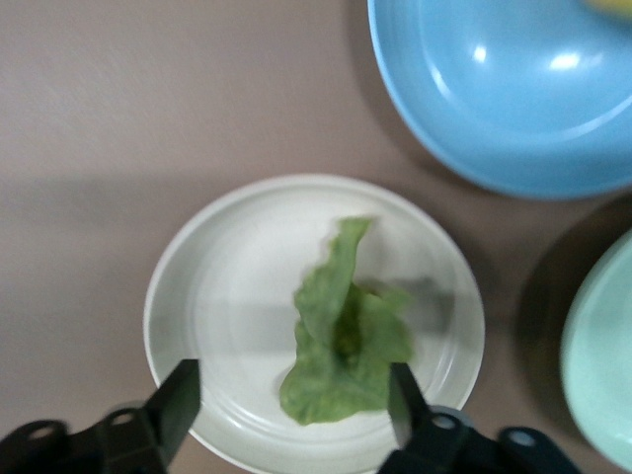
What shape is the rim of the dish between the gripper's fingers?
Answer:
The rim is round.
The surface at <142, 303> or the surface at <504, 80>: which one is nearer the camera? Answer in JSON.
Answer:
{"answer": "surface at <504, 80>"}
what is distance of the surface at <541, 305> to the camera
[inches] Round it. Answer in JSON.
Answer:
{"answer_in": 9}
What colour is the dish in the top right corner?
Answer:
Blue
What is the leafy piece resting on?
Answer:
A white plate
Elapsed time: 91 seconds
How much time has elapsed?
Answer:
91 seconds
